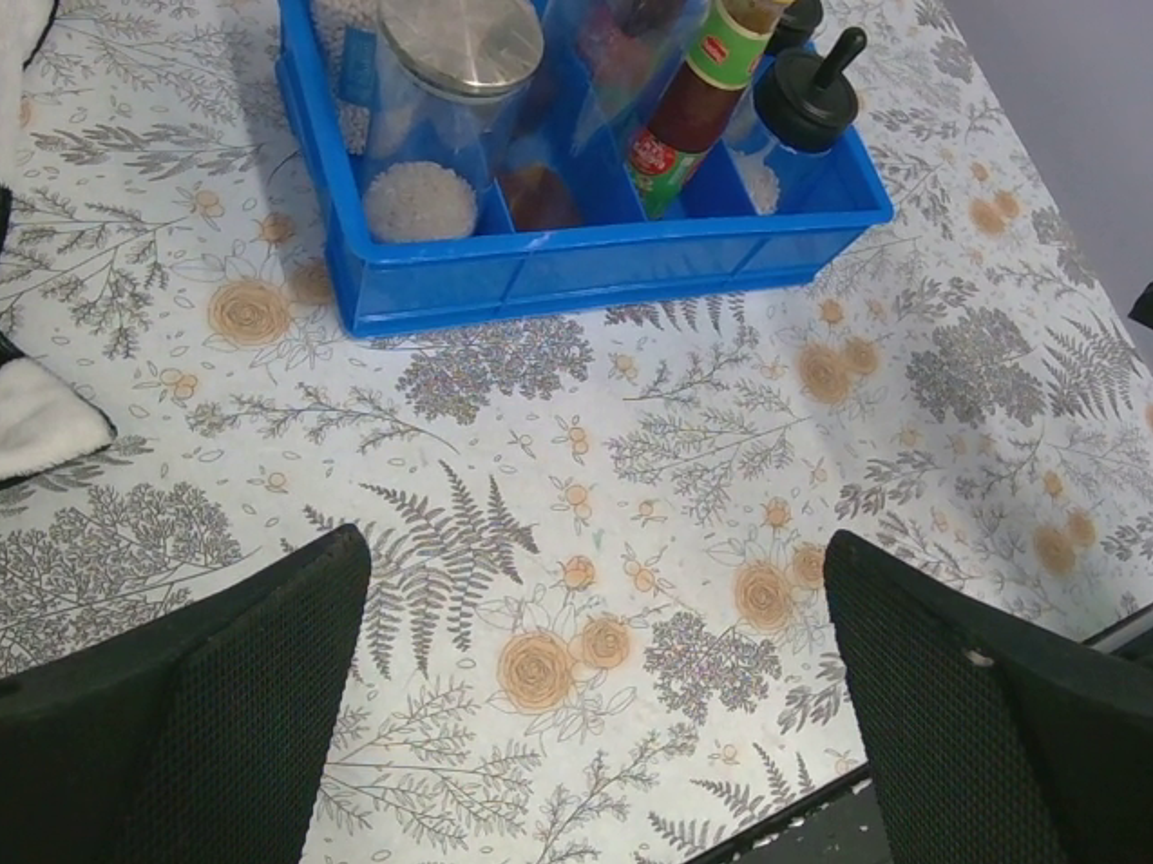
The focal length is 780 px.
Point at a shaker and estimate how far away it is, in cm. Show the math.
Location: (460, 49)
Edge pixels: (371, 110), (510, 128)
Apparent size = sqrt((510 - 371)^2 + (128 - 110)^2) = 140 px
True size ≈ 6.1 cm
Distance = focal length * true size / apparent size = 780 * 6.1 / 140 = 34.0 cm
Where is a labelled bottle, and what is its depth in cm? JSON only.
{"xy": [672, 144], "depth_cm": 44.1}
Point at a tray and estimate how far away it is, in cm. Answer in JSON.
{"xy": [496, 276], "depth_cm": 40.8}
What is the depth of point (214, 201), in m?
0.419
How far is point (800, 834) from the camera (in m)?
0.416
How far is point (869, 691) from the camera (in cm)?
12.5
